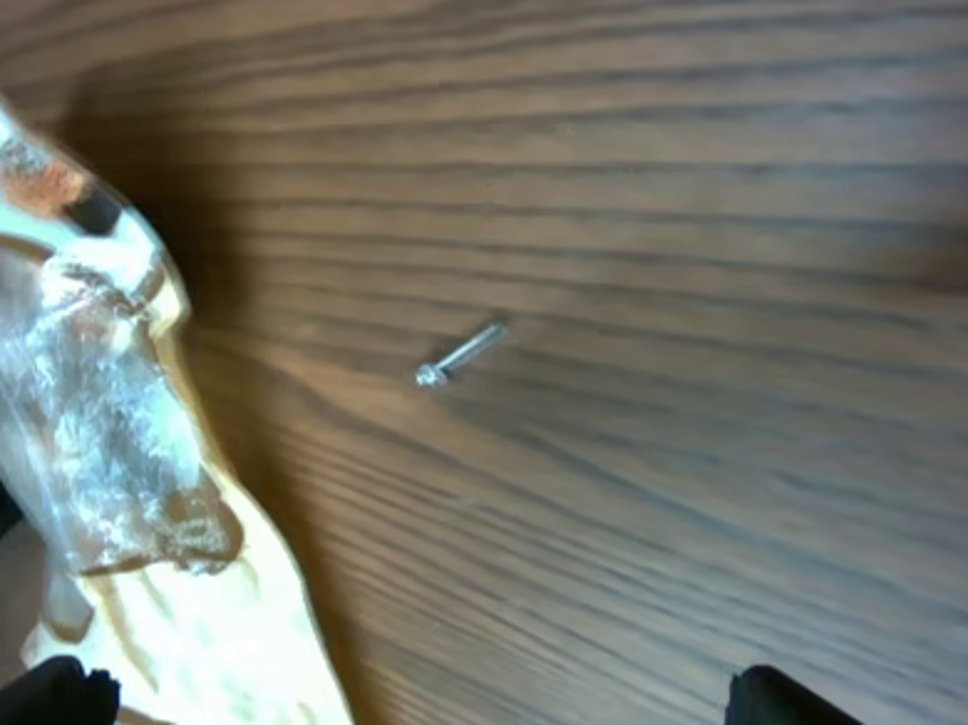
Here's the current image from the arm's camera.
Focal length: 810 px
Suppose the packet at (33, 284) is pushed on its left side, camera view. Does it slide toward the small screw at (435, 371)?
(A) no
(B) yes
(B) yes

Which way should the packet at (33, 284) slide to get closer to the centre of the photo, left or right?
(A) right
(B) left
(A) right

